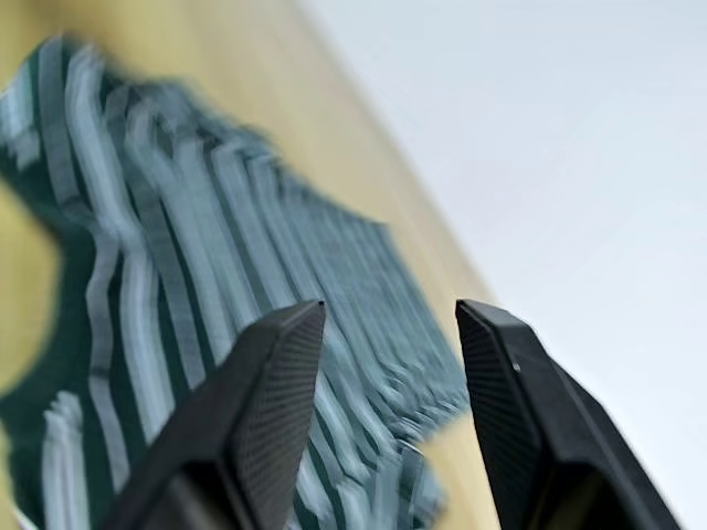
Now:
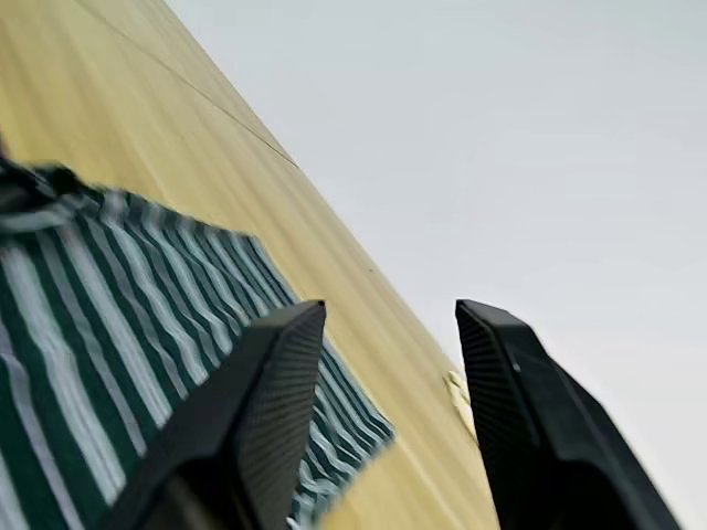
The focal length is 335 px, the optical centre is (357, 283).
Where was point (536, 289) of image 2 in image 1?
[668, 329]
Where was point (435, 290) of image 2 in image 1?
[546, 314]
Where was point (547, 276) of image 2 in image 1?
[684, 317]
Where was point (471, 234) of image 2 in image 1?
[596, 260]
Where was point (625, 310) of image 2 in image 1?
out of view
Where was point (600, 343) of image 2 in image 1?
out of view
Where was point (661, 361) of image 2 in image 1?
out of view
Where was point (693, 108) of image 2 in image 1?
out of view
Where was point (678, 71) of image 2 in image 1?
out of view
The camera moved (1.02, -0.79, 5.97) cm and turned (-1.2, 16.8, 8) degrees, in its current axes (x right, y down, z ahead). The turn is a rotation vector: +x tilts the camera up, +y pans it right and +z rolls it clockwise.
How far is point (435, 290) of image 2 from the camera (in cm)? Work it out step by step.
In image 1: (546, 314)
Lens distortion: small
Without the rotation = (546, 314) rotated by (1.2, -16.8, -8) degrees = (434, 287)
Parallax in y = 287 - 290 = -3 px, too small to triangulate
Depth ≈ 66.0 cm
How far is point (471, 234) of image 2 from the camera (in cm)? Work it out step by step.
In image 1: (596, 260)
Lens distortion: small
Without the rotation = (596, 260) rotated by (1.2, -16.8, -8) degrees = (466, 234)
Parallax in x = 466 - 471 = -5 px, too small to triangulate
Depth ≈ 63.6 cm
